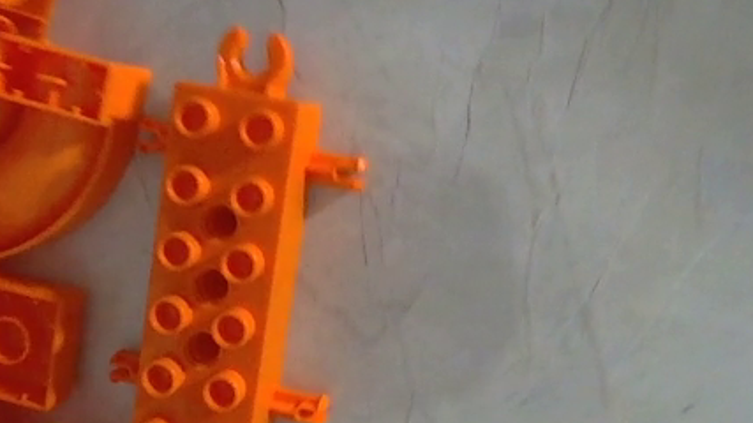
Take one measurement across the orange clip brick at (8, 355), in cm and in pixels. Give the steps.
Actual span: about 3.3 cm
Opposite edges: (1, 399), (22, 281)
Apparent span = sqrt((22 - 1)^2 + (399 - 281)^2) = 120 px
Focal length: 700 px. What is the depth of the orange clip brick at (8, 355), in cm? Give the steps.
Depth = focal length * actual span / apparent span = 700 * 3.3 / 120 = 19.2 cm
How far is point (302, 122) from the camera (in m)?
0.16
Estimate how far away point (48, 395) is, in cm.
18.2
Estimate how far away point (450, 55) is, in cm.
17.3
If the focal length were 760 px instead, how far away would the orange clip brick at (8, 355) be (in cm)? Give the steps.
Depth = focal length * actual span / apparent span = 760 * 3.3 / 120 = 20.9 cm
